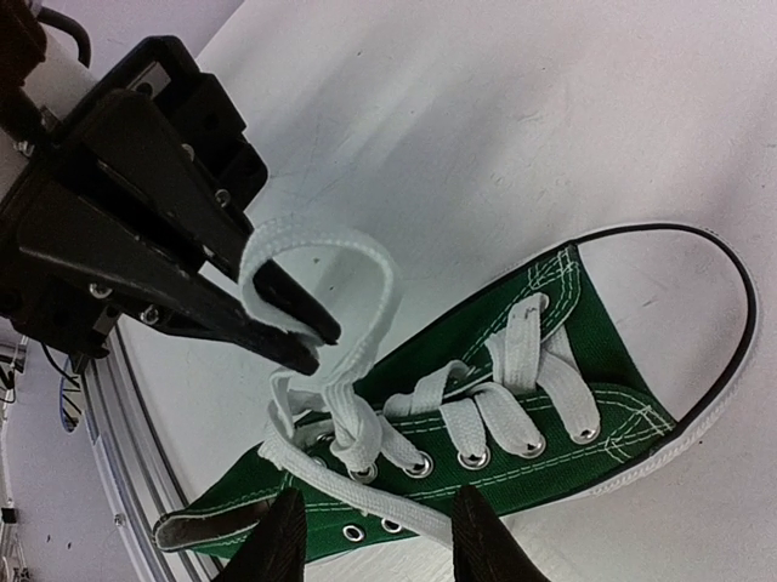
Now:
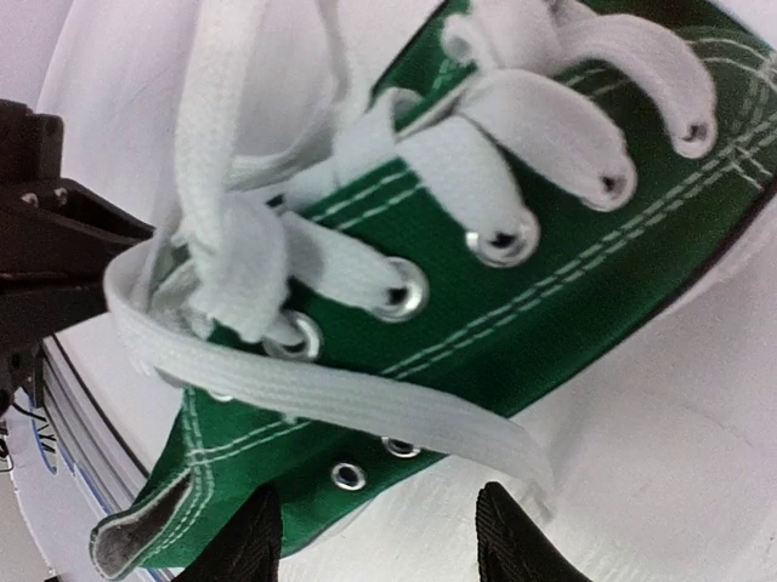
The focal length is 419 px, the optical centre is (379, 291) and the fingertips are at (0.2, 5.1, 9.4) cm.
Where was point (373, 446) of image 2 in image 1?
[379, 520]
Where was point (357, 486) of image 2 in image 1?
[356, 539]
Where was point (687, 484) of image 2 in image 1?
out of view
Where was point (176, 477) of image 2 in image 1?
[245, 501]
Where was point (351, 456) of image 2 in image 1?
[360, 525]
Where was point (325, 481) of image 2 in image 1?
[339, 533]
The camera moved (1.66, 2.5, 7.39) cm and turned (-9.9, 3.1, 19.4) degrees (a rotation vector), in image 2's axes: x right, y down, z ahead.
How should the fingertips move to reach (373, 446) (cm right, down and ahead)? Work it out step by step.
In image 1: (379, 520)
Lens distortion: too large to triangulate
Depth by eye ≈ 7.9 cm
Right of the camera ≈ -0.1 cm
Down from the camera ≈ 3.1 cm
From the fingertips = (right, down, depth) - fingertips = (-0.1, 3.1, 7.9) - (0.2, 5.1, 9.4) = (-0.3, -2.0, -1.5) cm
Between the fingers? no
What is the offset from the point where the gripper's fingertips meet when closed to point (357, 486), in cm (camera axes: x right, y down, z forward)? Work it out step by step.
In image 1: (356, 539)
Lens distortion: too large to triangulate
Depth by eye ≈ 8.4 cm
Right of the camera ≈ -0.5 cm
Down from the camera ≈ 4.2 cm
From the fingertips = (right, down, depth) - fingertips = (-0.5, 4.2, 8.4) - (0.2, 5.1, 9.4) = (-0.7, -0.9, -1.0) cm
Between the fingers? maybe
